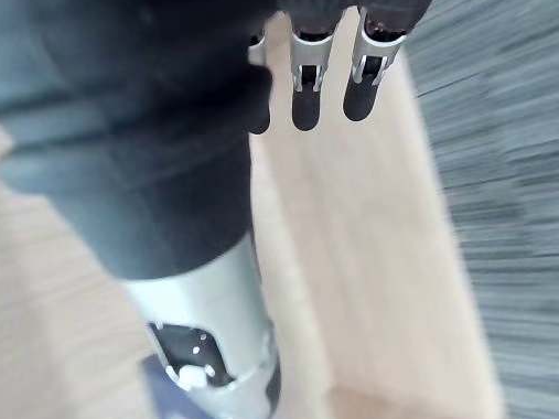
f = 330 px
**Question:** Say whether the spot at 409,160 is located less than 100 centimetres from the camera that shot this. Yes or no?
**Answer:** Yes

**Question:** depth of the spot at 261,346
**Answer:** Estimated at 8.5 centimetres.

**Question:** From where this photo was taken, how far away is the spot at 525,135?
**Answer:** Close to 53.5 centimetres.

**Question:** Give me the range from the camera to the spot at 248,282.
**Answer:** Looks like 6.7 centimetres.

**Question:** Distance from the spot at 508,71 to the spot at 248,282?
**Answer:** Best guess: 62.9 centimetres.

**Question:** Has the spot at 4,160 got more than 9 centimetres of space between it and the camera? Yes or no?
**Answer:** No

